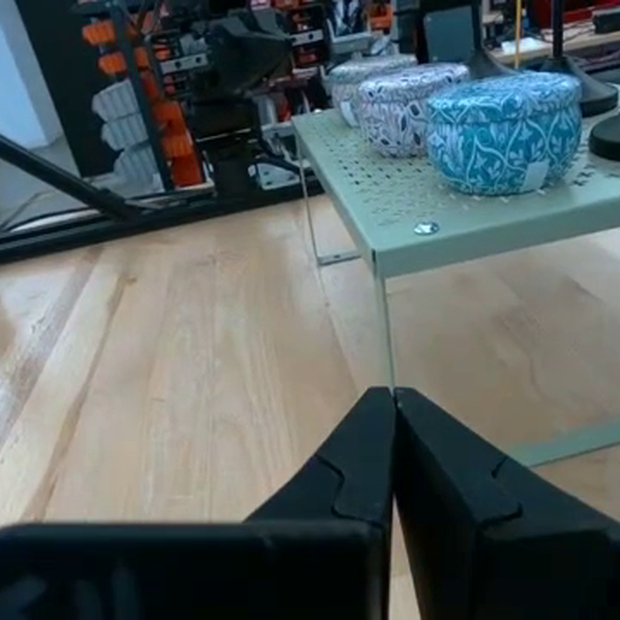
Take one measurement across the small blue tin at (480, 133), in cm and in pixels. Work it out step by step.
True size ≈ 5.9 cm
Edges: (427, 133), (579, 133)
Size in pixels = 579 - 427 = 152 px
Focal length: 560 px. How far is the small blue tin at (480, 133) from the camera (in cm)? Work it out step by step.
Depth = focal length * true size / size in pixels = 560 * 5.9 / 152 = 21.7 cm
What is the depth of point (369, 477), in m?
0.068
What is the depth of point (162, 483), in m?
0.310
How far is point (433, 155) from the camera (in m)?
0.235
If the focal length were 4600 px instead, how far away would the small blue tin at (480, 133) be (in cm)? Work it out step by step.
Depth = focal length * true size / size in pixels = 4600 * 5.9 / 152 = 178.6 cm
